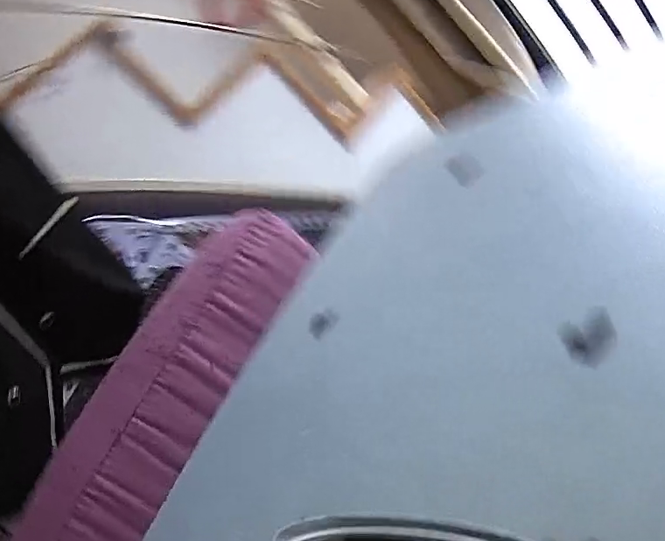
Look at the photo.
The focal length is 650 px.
**The spot at pixel (426, 388) closer than 0.6 metres to the lens?
[1] Yes [2] No**
[1] Yes

**What's the length of the vector from the spot at pixel (106, 154) to the spot at pixel (436, 199)?
[1] 0.648 metres [2] 1.364 metres**
[1] 0.648 metres

**which is nearer, the spot at pixel (227, 175) or the spot at pixel (261, 418)
[1] the spot at pixel (227, 175) [2] the spot at pixel (261, 418)**
[2] the spot at pixel (261, 418)

